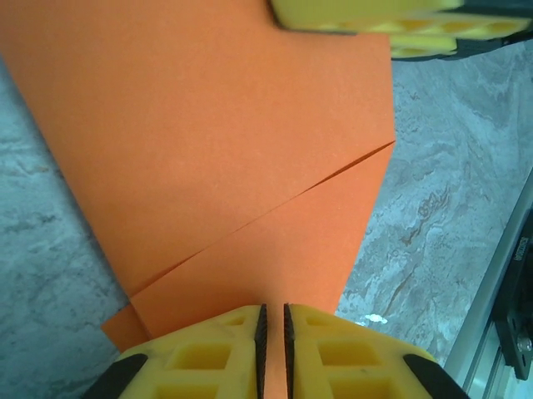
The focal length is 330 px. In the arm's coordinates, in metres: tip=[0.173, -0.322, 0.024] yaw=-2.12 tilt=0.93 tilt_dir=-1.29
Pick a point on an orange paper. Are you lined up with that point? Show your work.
Orange paper: at (187, 115)
Where the gripper would land if it went straight down: (248, 317)
Offset right in the image: about -0.031 m
Offset up in the image: about 0.054 m
Image right, in the arm's axes = (cos(yaw), sin(yaw)) = (cos(-2.12), sin(-2.12)) = (-0.522, -0.853)
Image up, in the arm's axes = (-sin(yaw), cos(yaw)) = (0.853, -0.522)
Move = offset right * image right + offset up * image up = -0.031 * (-0.522, -0.853) + 0.054 * (0.853, -0.522) = (0.062, -0.002) m
Target = tip + move = (0.173, -0.322) + (0.062, -0.002) = (0.235, -0.324) m
Length of the move = sqrt(0.062^2 + (-0.002)^2) = 0.062 m
Lined up (within 0.02 m)? 0.062 >= 0.02, so no
